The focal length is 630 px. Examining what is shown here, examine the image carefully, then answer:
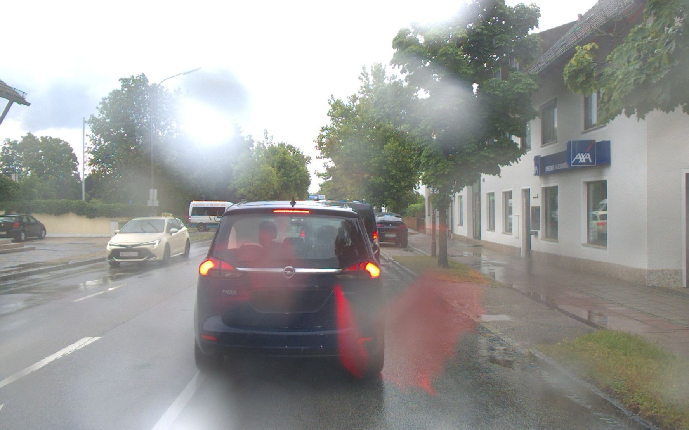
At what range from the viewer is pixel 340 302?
5.36 m

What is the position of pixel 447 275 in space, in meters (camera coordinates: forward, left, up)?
(15.39, -2.54, -1.42)

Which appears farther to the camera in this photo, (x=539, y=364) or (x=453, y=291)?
(x=453, y=291)

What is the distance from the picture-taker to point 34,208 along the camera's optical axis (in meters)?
38.0

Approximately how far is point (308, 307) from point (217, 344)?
815 millimetres

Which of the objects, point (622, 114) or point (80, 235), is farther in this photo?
point (80, 235)

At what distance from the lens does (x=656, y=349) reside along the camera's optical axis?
22.1 feet

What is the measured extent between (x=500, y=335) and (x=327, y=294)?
12.0 ft

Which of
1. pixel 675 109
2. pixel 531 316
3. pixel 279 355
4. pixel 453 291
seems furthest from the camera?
pixel 453 291

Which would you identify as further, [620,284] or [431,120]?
[431,120]

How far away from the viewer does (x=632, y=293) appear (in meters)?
12.3

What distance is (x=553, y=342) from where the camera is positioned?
7766 mm

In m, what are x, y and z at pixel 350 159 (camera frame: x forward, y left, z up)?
(46.94, -0.47, 4.00)

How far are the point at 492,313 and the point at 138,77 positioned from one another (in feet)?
132

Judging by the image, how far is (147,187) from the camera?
142 ft

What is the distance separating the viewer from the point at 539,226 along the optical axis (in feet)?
68.3

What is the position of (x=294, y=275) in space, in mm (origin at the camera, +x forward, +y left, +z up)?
(5353, 427, -493)

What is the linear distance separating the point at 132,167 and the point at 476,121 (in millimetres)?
30960

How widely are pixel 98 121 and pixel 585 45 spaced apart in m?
45.4

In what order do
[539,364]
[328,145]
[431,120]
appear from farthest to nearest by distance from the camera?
[328,145] > [431,120] > [539,364]

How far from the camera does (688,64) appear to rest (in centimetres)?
467

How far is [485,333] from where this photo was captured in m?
8.41

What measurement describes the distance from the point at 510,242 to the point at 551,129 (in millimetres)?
5569
